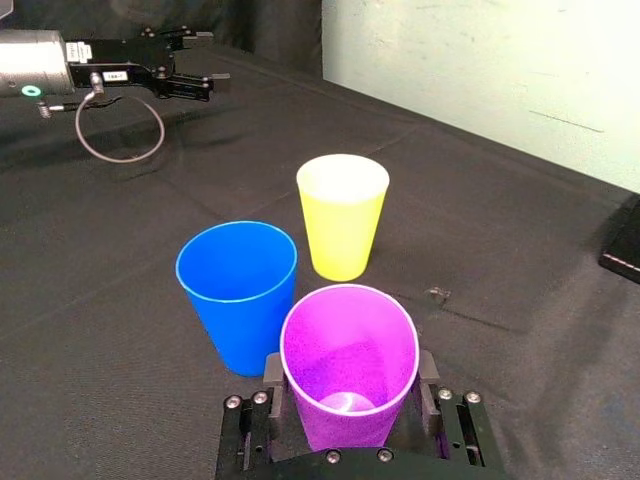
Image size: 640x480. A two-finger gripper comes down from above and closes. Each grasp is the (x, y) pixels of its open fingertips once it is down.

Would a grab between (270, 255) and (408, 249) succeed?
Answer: No

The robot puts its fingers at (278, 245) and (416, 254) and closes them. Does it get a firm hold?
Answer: No

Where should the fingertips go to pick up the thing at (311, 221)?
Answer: [[284, 209], [398, 214]]

